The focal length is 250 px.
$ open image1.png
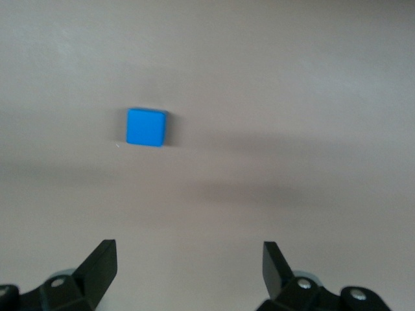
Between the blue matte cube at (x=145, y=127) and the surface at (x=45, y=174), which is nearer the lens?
The blue matte cube at (x=145, y=127).
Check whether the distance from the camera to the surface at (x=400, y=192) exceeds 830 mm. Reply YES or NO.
NO.
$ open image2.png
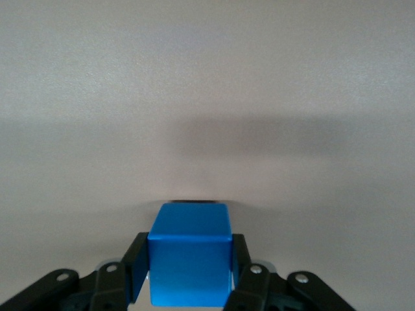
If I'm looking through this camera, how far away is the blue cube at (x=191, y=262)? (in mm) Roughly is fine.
146 mm.
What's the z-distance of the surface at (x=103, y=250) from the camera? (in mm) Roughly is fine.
208 mm.
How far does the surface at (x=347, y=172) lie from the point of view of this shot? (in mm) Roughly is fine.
194 mm.
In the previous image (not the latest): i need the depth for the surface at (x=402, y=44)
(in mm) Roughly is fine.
396 mm.
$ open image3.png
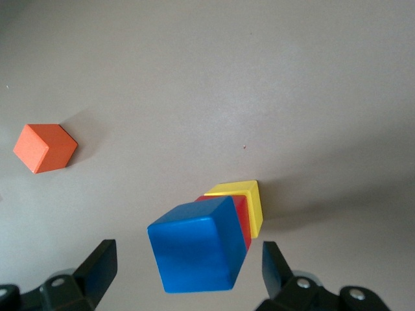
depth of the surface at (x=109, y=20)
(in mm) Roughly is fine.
337 mm.
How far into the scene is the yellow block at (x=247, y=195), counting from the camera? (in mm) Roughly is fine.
249 mm.
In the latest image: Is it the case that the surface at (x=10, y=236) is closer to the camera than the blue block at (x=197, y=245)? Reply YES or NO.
NO.
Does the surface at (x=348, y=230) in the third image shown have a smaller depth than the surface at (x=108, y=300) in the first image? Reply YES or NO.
YES.
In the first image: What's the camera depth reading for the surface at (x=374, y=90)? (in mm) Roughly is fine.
411 mm.
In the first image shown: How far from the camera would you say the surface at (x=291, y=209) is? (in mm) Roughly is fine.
452 mm.
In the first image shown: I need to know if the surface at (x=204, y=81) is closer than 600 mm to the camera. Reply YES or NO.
YES.
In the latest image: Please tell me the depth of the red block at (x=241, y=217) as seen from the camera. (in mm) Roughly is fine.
213 mm.
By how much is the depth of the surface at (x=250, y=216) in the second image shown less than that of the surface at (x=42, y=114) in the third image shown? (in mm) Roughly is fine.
200 mm.
